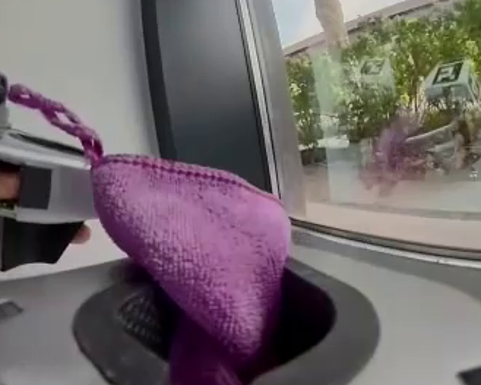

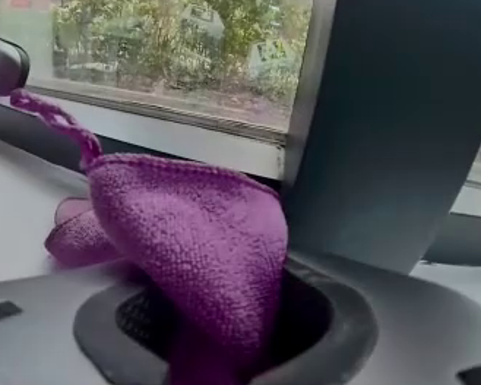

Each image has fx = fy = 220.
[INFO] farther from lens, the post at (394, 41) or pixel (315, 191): pixel (315, 191)
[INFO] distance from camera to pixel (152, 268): 3 inches
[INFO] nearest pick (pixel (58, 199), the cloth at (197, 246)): the cloth at (197, 246)
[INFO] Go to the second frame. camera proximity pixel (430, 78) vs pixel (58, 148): pixel (430, 78)
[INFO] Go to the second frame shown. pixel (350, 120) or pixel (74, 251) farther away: pixel (74, 251)
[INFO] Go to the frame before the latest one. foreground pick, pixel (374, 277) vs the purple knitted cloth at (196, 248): the purple knitted cloth at (196, 248)
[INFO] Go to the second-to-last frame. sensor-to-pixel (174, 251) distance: 3 inches
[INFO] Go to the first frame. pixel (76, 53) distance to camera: 6 inches
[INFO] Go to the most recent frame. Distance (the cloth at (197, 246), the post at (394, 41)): 4 inches
